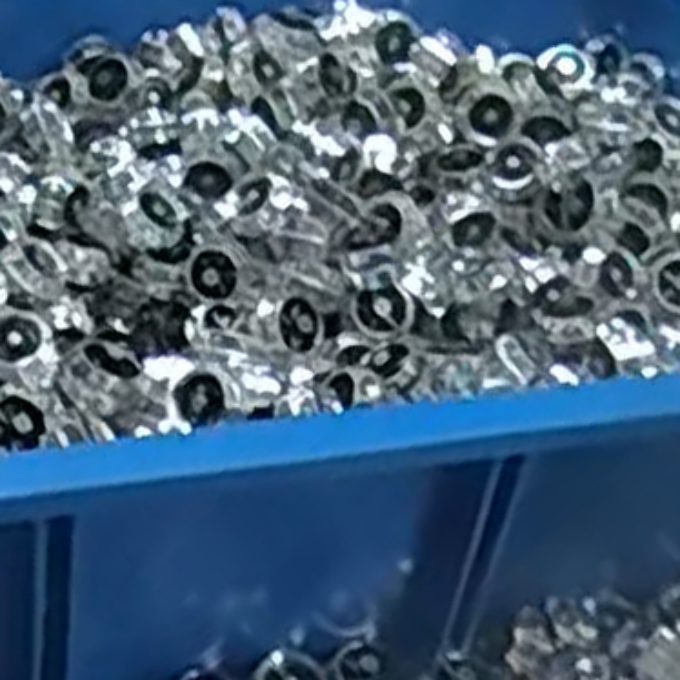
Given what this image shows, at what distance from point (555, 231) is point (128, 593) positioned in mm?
233

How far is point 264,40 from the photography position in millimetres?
559

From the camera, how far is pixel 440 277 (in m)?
0.52

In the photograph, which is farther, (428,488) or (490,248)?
(490,248)

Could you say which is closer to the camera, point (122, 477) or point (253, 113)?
point (122, 477)

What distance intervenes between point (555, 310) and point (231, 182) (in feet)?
0.42

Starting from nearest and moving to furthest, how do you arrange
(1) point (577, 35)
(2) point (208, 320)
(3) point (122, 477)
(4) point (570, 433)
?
(3) point (122, 477) → (4) point (570, 433) → (2) point (208, 320) → (1) point (577, 35)

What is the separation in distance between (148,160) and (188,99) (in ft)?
0.11

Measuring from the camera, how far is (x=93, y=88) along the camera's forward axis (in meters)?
0.55

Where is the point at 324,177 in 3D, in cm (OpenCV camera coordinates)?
(-0.6, -6.0, 51.7)

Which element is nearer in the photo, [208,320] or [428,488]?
[428,488]

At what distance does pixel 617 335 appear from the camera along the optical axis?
49.0 cm

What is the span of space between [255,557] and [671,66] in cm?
37.5

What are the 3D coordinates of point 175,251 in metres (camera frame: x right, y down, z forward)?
(-0.061, -0.033, 0.514)

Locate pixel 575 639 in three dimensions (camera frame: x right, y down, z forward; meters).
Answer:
(0.074, 0.094, 0.453)

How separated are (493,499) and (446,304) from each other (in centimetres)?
12.9

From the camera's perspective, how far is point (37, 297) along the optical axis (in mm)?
505

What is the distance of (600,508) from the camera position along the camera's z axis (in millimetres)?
436

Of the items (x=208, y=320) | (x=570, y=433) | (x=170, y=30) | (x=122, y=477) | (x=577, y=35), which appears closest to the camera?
(x=122, y=477)

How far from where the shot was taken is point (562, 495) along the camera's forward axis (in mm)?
418

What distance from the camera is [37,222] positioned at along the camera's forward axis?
52.5 cm

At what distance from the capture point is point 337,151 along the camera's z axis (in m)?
0.52

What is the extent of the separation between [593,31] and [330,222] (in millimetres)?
257
